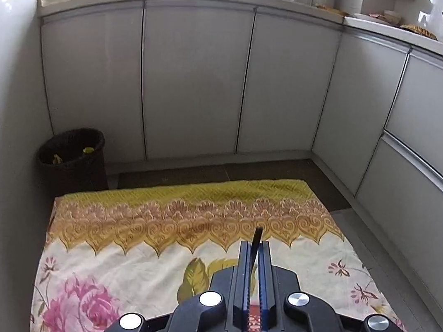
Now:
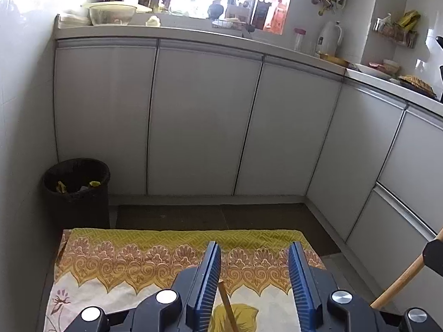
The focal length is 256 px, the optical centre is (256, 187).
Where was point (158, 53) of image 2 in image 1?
[145, 14]
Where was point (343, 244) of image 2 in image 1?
[352, 198]
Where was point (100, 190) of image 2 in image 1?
[95, 157]
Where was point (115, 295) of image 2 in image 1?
[102, 257]
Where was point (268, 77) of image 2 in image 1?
[262, 29]
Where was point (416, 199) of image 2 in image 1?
[427, 147]
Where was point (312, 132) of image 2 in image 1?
[313, 83]
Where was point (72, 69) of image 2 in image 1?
[60, 42]
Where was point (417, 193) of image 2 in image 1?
[427, 140]
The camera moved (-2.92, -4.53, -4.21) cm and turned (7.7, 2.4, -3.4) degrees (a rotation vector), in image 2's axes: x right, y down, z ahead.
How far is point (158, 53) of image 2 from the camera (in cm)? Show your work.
Match in image 1: (145, 14)
Lens distortion: too large to triangulate
Estimated depth: about 74.7 cm
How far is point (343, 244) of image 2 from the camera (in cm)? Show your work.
Match in image 1: (352, 198)
Lens distortion: too large to triangulate
Estimated depth: about 110.9 cm
